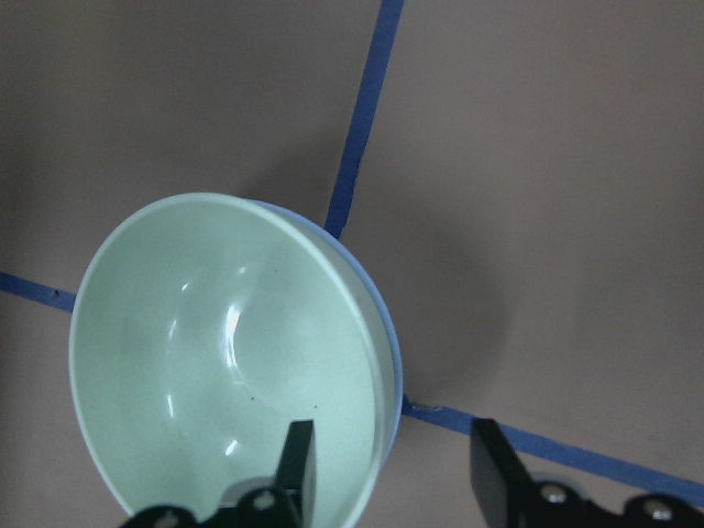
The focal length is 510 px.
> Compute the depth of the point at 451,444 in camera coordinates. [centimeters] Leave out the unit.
23.8
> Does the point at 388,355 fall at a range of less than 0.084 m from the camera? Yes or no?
No.
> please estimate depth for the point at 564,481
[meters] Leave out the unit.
0.229
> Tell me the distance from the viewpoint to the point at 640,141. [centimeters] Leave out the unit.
21.5
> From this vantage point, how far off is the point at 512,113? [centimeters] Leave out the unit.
22.4
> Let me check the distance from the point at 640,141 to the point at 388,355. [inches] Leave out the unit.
5.6
